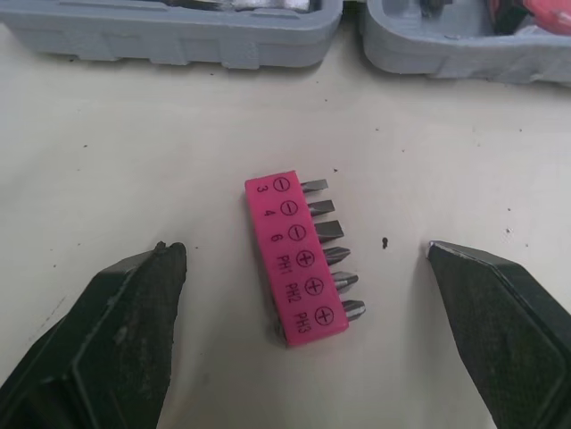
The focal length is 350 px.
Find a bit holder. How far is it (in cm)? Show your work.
Position in the image: (290, 263)
Edge pixels: (270, 175), (320, 339)
Apparent size = sqrt((320 - 270)**2 + (339 - 175)**2) = 171 px
Real size ~ 4.6 cm
Depth = focal length * real size / apparent size = 350 * 4.6 / 171 = 9.4 cm
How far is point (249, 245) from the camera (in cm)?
10.2
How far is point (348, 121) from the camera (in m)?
0.12
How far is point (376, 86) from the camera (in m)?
0.13
